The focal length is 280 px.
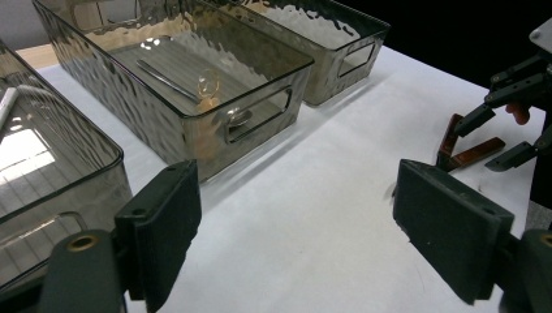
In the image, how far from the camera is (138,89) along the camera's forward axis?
8.58 inches

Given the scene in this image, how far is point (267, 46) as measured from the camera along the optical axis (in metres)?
0.31

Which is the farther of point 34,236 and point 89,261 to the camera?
point 34,236

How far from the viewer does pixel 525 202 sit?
0.966ft

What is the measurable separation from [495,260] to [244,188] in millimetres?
201

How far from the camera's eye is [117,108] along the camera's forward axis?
271 millimetres

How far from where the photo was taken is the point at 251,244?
215mm

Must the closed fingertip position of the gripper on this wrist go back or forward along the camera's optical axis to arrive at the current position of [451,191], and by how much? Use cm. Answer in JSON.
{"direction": "back", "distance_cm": 3.7}

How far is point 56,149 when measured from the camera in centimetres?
24.6

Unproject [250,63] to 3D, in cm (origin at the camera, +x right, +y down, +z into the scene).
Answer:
(-3.0, -11.2, 33.8)

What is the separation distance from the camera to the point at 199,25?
366 mm

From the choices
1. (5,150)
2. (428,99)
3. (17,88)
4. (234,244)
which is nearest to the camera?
(234,244)

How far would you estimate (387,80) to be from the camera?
438mm

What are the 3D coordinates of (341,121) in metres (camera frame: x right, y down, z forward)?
(0.080, -0.042, 0.344)

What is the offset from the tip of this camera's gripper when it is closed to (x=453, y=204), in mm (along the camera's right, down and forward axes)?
(38, 5, -39)

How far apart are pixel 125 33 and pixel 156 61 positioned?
6.3cm

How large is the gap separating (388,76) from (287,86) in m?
0.26

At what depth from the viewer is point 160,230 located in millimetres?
69

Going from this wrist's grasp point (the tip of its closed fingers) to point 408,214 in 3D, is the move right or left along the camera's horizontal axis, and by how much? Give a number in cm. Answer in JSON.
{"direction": "right", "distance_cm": 3.4}

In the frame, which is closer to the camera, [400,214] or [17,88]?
[400,214]

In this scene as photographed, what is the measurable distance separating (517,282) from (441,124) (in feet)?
1.18

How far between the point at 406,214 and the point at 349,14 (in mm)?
405

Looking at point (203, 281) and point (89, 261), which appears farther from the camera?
point (203, 281)

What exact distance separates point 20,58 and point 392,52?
52.3cm

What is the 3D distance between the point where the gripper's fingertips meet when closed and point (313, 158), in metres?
0.18

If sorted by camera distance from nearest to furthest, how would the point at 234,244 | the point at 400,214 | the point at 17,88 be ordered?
1. the point at 400,214
2. the point at 234,244
3. the point at 17,88

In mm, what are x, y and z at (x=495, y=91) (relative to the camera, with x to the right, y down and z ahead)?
(238, -70, 304)
